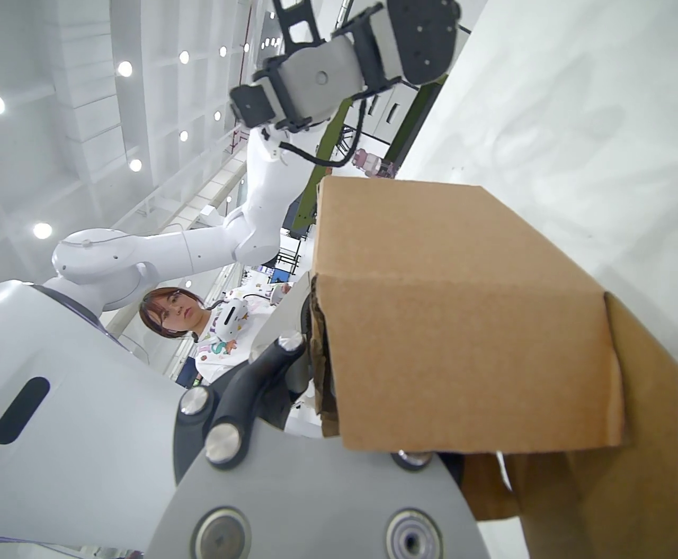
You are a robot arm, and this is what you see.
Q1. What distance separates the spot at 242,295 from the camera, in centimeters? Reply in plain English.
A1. The spot at 242,295 has a depth from the camera of 95 cm.

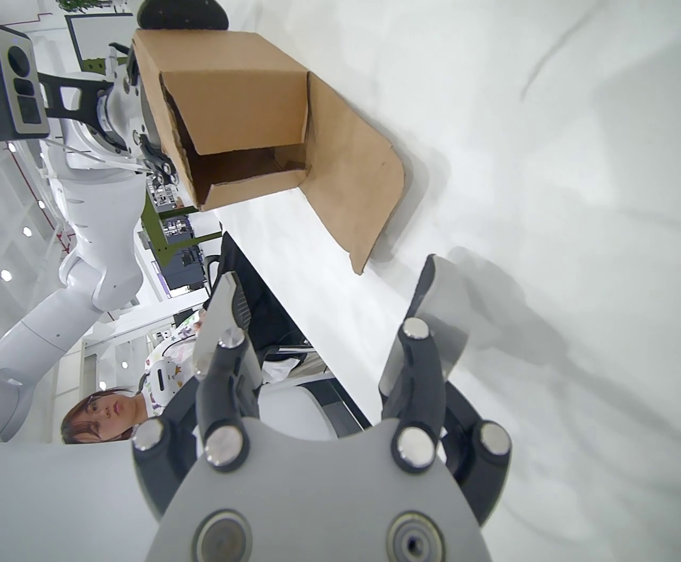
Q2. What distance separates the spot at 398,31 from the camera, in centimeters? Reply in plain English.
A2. The spot at 398,31 has a depth from the camera of 9 cm.

